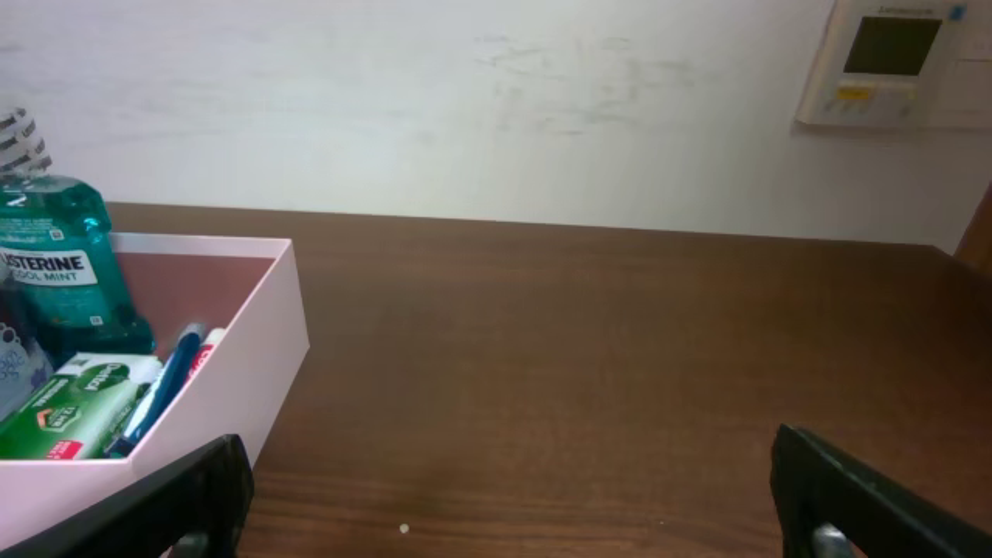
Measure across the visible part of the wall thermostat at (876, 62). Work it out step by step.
Real size ≈ 13.3 cm
Endpoints: (816, 60), (948, 65)
Size in the image = √((948 − 816)² + (65 − 60)²) = 132 px
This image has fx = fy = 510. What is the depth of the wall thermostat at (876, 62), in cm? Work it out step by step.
Depth = focal length × real size ÷ size in the image = 510 × 13.3 ÷ 132 = 51.4 cm
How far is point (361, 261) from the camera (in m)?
0.517
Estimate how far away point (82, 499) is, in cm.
18.3
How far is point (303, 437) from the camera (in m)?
0.314
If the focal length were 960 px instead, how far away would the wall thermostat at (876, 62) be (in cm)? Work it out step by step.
Depth = focal length × real size ÷ size in the image = 960 × 13.3 ÷ 132 = 96.7 cm
